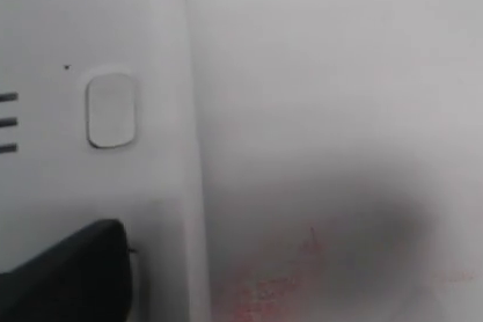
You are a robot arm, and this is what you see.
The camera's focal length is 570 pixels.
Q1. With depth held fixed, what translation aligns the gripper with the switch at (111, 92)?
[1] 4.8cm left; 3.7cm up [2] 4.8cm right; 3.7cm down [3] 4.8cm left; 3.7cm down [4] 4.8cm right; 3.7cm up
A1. 1

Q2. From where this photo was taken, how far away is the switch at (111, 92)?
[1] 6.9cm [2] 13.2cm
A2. 2

